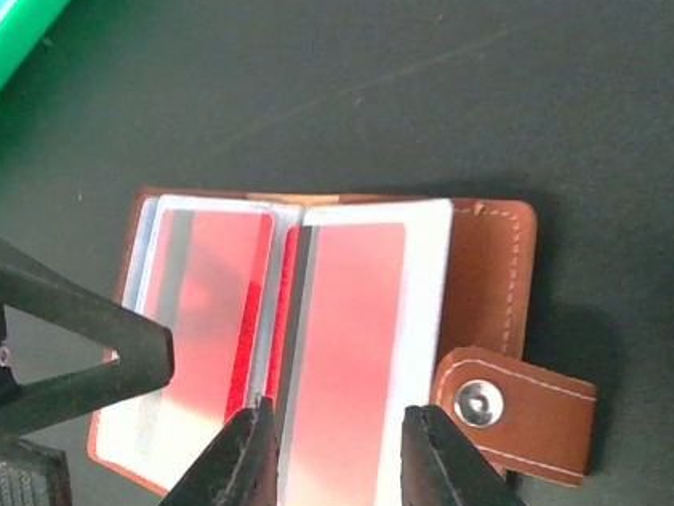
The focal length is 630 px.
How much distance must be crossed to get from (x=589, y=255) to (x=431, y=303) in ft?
0.133

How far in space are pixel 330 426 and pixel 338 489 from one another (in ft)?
0.049

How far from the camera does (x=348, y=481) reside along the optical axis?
152 mm

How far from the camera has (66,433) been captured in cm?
25.3

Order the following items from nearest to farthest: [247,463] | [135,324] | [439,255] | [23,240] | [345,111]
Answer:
[247,463] → [439,255] → [135,324] → [345,111] → [23,240]

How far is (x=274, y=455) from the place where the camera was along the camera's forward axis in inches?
3.68

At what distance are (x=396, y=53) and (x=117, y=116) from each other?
140 millimetres

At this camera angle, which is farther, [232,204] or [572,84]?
[232,204]

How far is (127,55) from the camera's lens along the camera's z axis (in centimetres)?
27.5

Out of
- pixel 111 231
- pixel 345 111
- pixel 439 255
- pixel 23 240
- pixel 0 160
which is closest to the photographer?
pixel 439 255

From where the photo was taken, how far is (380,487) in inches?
5.71

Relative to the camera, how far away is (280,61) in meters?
0.218

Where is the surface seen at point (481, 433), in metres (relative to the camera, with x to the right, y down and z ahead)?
(0.029, 0.037, 0.130)

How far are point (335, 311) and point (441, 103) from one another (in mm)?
67

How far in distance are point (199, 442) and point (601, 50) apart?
0.518 ft

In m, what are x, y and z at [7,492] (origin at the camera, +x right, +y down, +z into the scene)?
(-0.056, 0.041, 0.106)

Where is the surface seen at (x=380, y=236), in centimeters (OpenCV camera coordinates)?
(1.1, -0.4, 15.7)

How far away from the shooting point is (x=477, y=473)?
7.1 cm

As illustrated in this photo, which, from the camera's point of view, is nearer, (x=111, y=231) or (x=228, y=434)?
(x=228, y=434)

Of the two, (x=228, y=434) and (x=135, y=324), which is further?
(x=135, y=324)

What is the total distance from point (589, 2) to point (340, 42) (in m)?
0.079

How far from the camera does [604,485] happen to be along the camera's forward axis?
0.140m

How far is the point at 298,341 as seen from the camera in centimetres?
17.6
